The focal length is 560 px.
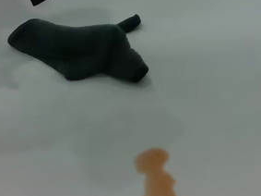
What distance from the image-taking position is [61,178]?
41.3 cm

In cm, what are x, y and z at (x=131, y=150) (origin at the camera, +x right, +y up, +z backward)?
(0.1, -4.1, -44.0)

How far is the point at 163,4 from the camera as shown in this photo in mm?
646

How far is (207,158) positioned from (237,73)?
0.13 metres

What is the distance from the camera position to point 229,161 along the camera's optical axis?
435 mm

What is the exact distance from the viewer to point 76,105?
48.4cm

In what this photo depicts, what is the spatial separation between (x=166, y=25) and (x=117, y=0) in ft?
0.25

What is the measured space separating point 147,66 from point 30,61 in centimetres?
11.6

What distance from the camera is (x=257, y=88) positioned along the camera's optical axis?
517mm

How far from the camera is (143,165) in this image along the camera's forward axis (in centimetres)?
42.7

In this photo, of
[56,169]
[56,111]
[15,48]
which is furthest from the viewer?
[15,48]

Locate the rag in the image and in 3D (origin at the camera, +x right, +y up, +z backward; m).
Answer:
[82,50], at (-0.044, 0.044, -0.514)

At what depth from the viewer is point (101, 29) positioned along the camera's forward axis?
0.51 meters

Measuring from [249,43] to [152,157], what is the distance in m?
0.21

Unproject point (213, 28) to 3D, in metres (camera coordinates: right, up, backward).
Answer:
(0.091, 0.076, -0.606)

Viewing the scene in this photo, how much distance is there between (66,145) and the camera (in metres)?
0.44

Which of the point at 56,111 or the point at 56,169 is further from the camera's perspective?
the point at 56,111

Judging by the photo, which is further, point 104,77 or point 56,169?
point 104,77
